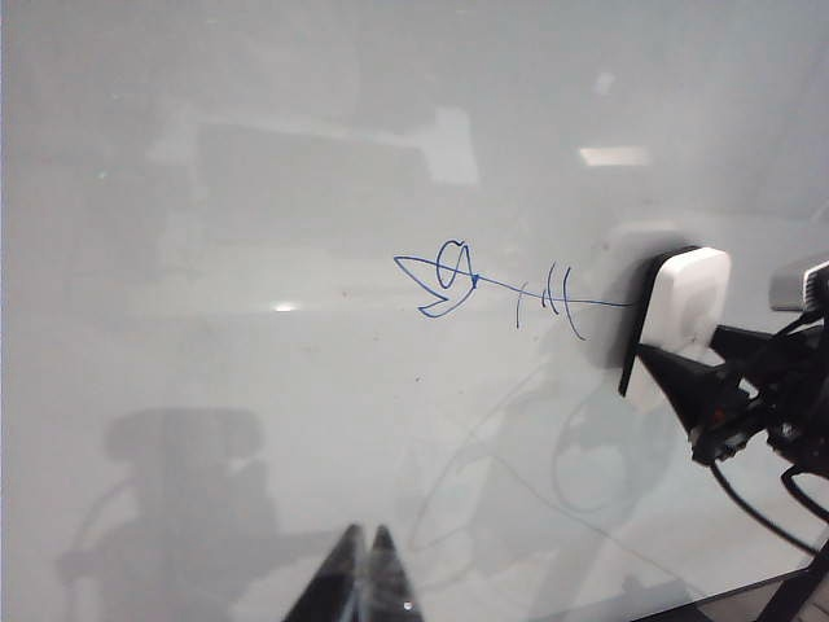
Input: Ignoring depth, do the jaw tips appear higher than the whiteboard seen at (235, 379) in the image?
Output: No.
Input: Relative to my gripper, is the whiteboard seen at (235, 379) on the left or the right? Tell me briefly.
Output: My answer: left.
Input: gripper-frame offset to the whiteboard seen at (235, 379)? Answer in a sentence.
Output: It's 107 mm to the left, 126 mm down and 223 mm forward in the gripper's frame.
